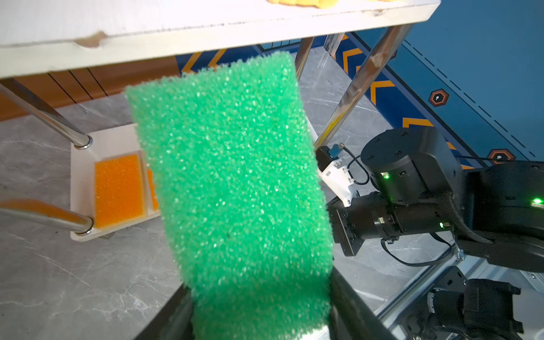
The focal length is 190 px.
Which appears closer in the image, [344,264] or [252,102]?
[252,102]

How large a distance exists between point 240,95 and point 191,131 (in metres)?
0.02

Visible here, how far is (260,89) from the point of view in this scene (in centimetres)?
8.0

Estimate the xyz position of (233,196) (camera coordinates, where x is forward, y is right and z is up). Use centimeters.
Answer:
(7.7, -1.3, -1.1)

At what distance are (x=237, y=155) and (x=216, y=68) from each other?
1.35 inches

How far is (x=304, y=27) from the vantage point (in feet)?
0.51

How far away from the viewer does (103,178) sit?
13.09 inches

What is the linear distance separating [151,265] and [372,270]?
17.87 inches

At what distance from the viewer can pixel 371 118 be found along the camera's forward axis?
0.61 m

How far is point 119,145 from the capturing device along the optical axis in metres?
0.38

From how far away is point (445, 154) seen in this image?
17.4 centimetres

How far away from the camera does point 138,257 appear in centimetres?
36.4

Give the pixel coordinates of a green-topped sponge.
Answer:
(229,176)

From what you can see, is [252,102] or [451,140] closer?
[252,102]

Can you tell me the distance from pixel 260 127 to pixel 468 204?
243mm

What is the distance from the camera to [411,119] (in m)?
0.62

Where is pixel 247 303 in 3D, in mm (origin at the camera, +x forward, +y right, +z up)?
(77, -7, -52)

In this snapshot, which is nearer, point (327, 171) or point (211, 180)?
point (211, 180)
